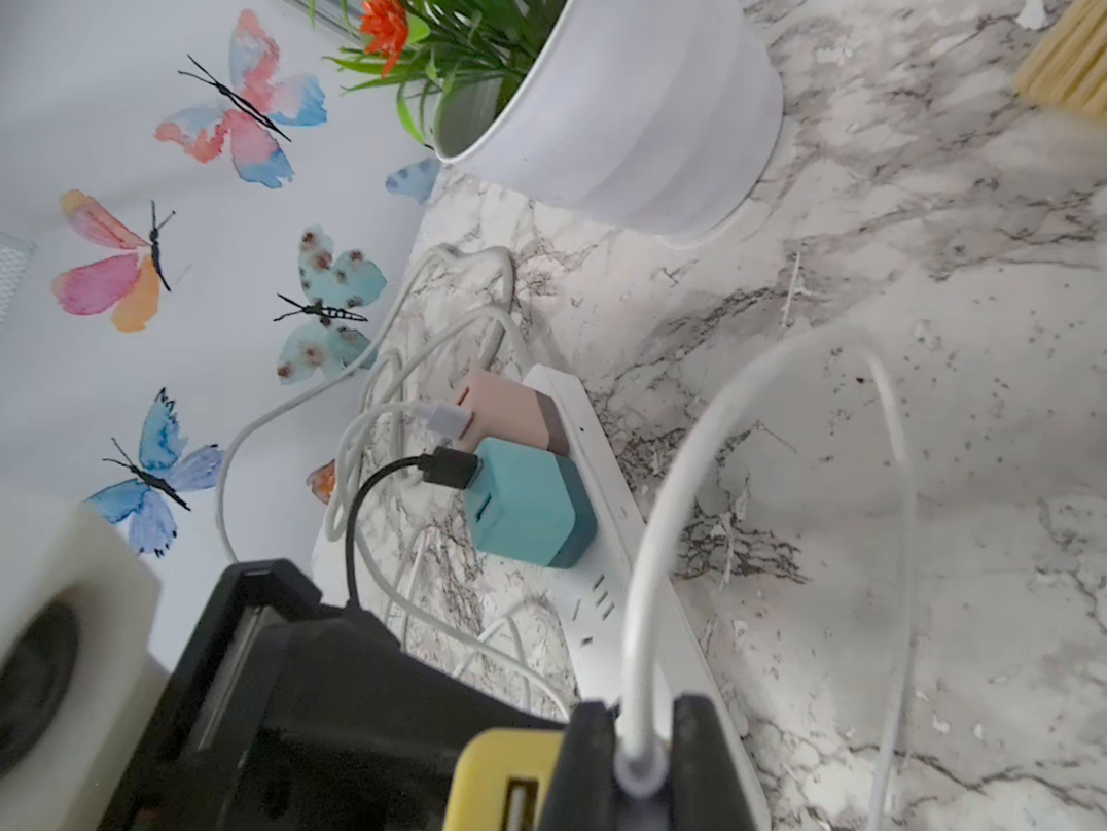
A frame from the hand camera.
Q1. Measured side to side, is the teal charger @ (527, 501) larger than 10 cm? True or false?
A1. False

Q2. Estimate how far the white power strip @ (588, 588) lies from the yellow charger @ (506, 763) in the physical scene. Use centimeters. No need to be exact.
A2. Straight line: 18 cm.

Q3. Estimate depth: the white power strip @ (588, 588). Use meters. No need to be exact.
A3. 0.27 m from the camera.

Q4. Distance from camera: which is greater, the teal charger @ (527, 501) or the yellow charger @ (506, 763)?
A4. The teal charger, it's more distant.

